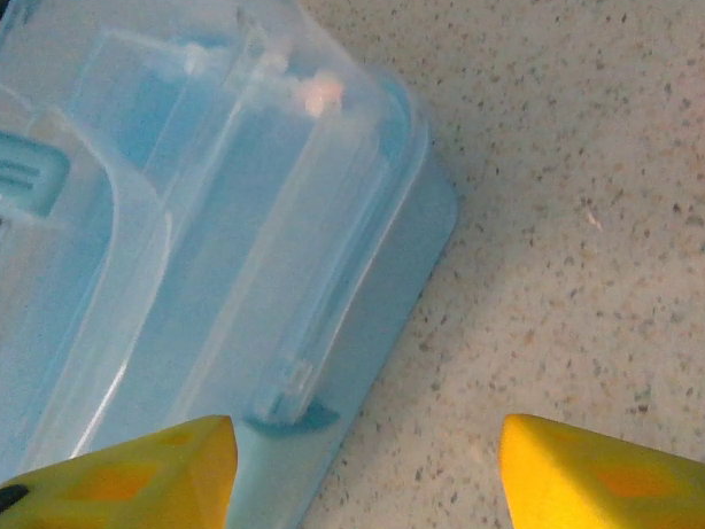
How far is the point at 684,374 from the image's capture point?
0.15 m

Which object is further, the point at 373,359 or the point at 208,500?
the point at 373,359

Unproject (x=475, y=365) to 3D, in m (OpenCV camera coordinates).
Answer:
(0.050, 0.041, 0.181)

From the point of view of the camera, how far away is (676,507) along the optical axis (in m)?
0.06

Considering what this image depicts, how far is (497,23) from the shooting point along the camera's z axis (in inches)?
8.24

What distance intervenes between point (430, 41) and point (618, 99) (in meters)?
0.09

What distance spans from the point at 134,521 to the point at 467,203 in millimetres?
172

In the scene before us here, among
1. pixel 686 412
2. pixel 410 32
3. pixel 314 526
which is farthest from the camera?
pixel 410 32

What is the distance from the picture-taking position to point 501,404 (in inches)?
6.83

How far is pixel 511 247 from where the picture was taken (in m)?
0.18

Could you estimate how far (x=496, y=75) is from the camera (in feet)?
0.67

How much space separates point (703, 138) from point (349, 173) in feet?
0.43

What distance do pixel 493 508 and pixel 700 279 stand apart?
4.39 inches

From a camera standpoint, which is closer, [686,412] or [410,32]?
[686,412]

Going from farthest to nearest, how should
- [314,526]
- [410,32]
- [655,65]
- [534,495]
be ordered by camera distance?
[410,32]
[314,526]
[655,65]
[534,495]

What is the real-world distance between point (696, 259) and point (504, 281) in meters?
0.07

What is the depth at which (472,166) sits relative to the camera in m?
0.20

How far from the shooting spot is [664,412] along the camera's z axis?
14.8 cm

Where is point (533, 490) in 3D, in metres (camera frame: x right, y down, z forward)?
(0.031, 0.039, 0.075)

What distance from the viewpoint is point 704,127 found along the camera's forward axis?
0.16 metres

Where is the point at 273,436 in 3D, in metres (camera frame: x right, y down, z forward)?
(-0.025, 0.056, 0.144)

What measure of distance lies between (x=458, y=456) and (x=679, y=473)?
0.401ft
